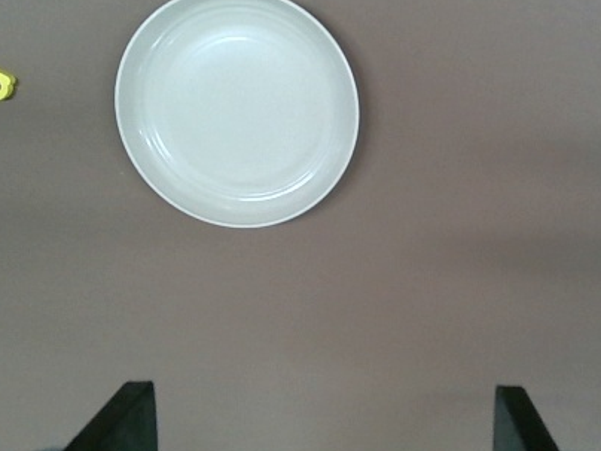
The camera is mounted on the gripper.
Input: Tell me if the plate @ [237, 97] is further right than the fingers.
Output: No
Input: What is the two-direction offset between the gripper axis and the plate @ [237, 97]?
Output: 9.6 cm left; 9.8 cm up.
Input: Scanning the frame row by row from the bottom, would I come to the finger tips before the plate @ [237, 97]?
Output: Yes.
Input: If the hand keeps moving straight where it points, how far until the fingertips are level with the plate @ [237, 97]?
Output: About 33.4 cm.
